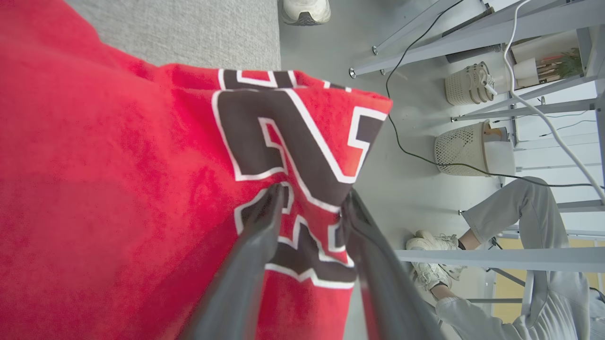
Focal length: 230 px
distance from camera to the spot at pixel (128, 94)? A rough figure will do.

10 centimetres.

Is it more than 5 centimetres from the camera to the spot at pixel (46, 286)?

Yes.

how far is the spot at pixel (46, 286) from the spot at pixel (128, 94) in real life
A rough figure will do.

8 centimetres.

